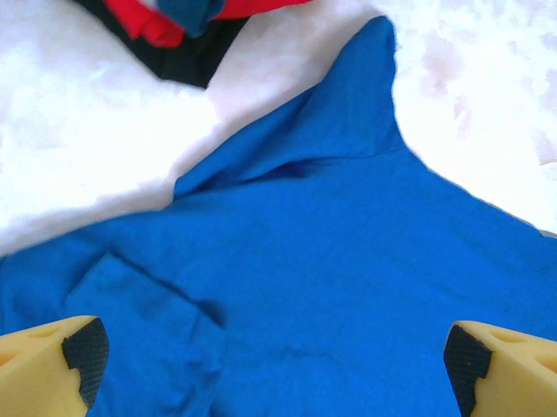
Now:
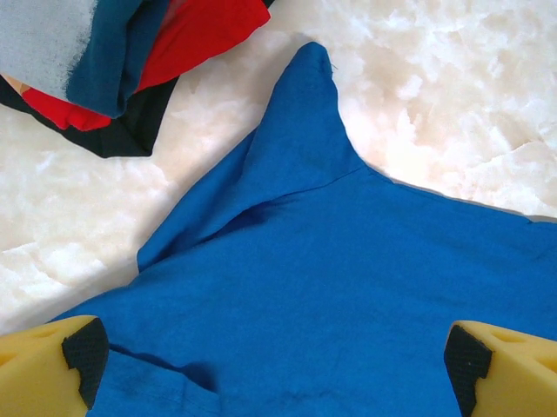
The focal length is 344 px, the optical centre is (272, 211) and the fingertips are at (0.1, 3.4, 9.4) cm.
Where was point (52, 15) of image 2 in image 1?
out of view
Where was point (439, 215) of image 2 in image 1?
[463, 211]
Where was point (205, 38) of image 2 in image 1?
out of view
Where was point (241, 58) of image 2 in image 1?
[311, 17]
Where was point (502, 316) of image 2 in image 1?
[498, 316]
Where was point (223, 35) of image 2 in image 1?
out of view
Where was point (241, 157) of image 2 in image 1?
[296, 110]
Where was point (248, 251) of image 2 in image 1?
[283, 202]
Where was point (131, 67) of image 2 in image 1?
out of view
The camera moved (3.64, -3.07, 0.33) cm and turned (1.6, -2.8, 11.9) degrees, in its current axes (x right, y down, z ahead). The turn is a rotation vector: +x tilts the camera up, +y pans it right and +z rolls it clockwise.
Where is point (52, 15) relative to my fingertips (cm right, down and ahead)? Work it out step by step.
Same point in image 1: out of view, so can't triangulate
Estimated depth ≈ 17.2 cm
Right of the camera ≈ -11.2 cm
Down from the camera ≈ -10.0 cm
Offset = (right, down, depth) − fingertips = (-11.2, -10.0, 17.2) − (0.1, 3.4, 9.4) = (-11.3, -13.4, 7.8) cm
Between the fingers? no
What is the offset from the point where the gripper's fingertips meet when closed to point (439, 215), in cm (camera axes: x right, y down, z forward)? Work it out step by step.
Same point in image 1: (463, 211)
Lens distortion: small
With the camera's turn undone = (463, 211) rotated by (-1.6, 2.8, -11.9) degrees = (482, 178)
Disparity in x = 482 − 439 = 43 px
Pixels from centre = 482 − 272 = 210 px
Depth = (focal length × move right − pixels from centre × move ahead) / disparity = (344 × 3.64 − 210 × 0.33) / 43 = (1252.16 − 69.3) / 43 = 1182.86 / 43 = 27.5 cm
Right of the camera = (x − centre x) × depth / focal length = (439 − 272) × 27.5 / 344 = 13.4 cm
Down from the camera = (y − centre y) × depth / focal length = (215 − 211) × 27.5 / 344 = 0.3 cm
Offset = (right, down, depth) − fingertips = (13.4, 0.3, 27.5) − (0.1, 3.4, 9.4) = (13.3, -3.1, 18.1) cm
Between the fingers? no
